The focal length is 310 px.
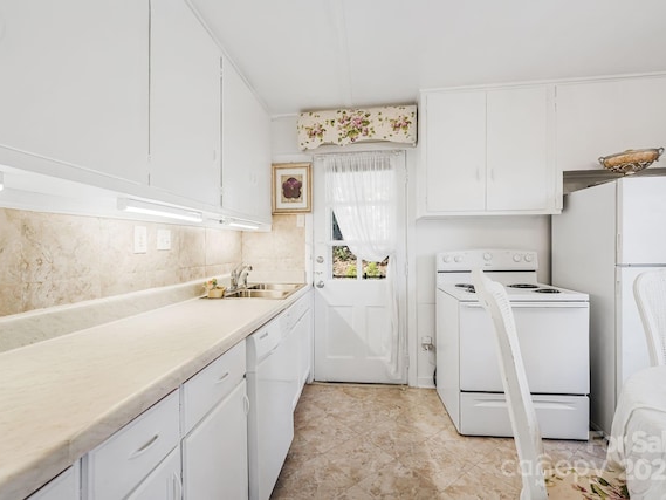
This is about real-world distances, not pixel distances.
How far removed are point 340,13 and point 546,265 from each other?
2.48 m

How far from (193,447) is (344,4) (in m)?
1.99

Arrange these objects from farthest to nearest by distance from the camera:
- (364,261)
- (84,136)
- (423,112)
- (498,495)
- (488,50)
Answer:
(364,261) > (423,112) > (488,50) > (498,495) > (84,136)

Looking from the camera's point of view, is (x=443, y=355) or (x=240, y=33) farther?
(x=443, y=355)

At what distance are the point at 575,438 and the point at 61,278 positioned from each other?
9.80 feet

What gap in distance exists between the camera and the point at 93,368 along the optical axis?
2.84 feet

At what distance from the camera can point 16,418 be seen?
2.01ft

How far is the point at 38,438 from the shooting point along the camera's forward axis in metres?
0.54

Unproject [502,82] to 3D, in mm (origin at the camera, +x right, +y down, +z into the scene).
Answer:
(1283, -1264, 2376)

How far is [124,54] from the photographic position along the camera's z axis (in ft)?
3.50

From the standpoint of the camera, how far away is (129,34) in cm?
109

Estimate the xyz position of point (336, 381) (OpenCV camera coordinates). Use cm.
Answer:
(3, 123, 294)

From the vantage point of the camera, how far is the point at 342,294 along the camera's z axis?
9.70 feet

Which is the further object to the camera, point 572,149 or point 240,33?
point 572,149

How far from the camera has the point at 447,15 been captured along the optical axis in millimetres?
1676

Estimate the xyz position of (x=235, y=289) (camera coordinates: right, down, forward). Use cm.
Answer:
(-73, 30, 236)

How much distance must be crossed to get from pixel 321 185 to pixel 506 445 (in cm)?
243

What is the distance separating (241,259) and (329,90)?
5.47ft

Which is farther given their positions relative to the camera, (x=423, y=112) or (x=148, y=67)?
(x=423, y=112)

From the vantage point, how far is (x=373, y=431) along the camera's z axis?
84.9 inches

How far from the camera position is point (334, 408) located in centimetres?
247

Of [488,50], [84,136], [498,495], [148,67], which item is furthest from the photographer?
[488,50]

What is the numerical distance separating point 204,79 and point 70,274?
111 centimetres
